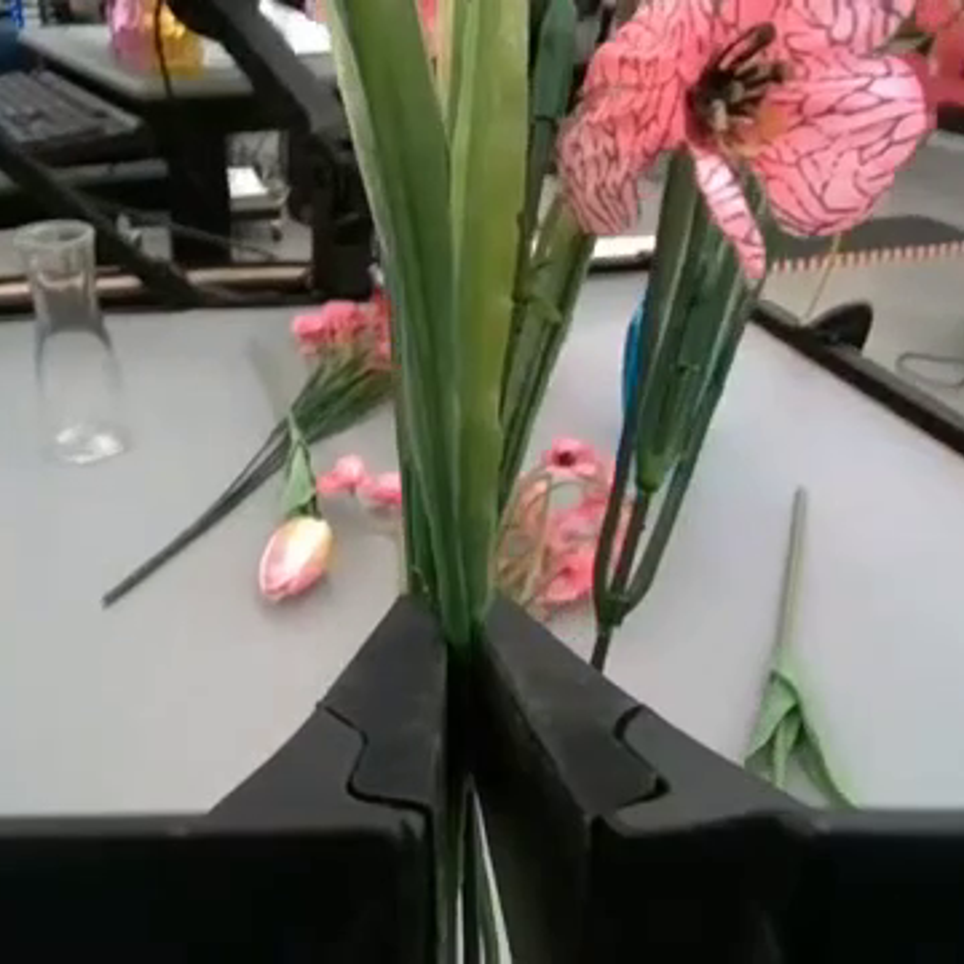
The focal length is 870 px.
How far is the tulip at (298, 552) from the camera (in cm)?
47.3
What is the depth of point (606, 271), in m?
0.926
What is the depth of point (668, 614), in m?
0.461
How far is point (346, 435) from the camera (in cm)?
62.0
